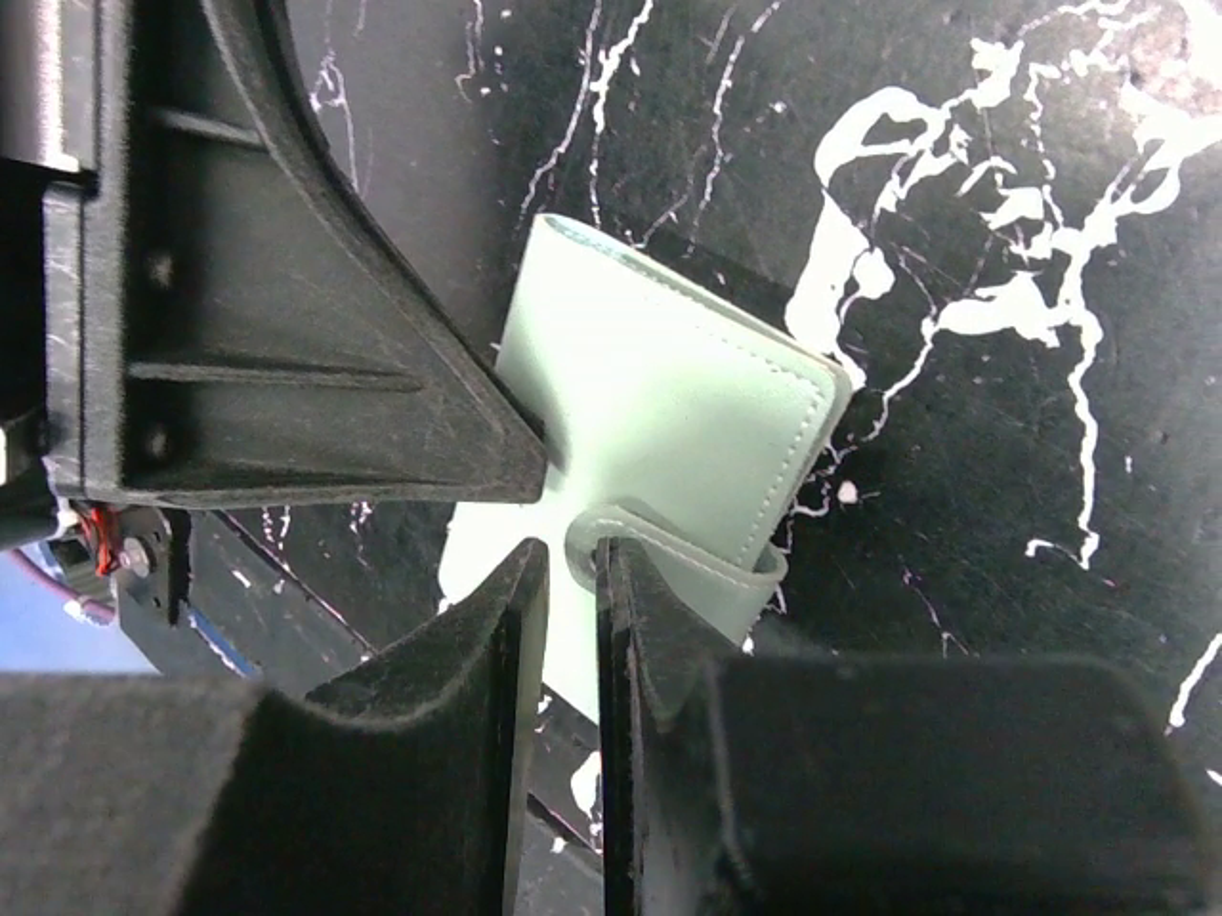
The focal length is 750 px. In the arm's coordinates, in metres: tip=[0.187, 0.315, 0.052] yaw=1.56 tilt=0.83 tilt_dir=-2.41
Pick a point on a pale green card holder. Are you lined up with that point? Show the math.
Pale green card holder: at (690, 418)
Going straight down, the gripper lands at: (615, 526)
Error right in the picture ≈ 0.016 m
Error up in the picture ≈ 0.026 m
Picture right, in the arm's axes = (cos(yaw), sin(yaw)) = (cos(1.56), sin(1.56)) = (0.011, 1.000)
Picture up, in the arm's axes = (-sin(yaw), cos(yaw)) = (-1.000, 0.011)
Move = error right × picture right + error up × picture up = 0.016 × (0.011, 1.000) + 0.026 × (-1.000, 0.011) = (-0.026, 0.016) m
Target = tip + move = (0.187, 0.315) + (-0.026, 0.016) = (0.161, 0.331) m
Length of the move = √((-0.026)² + 0.016²) = 0.031 m
Lined up (within 0.02 m)? 0.031 ≥ 0.02, so no
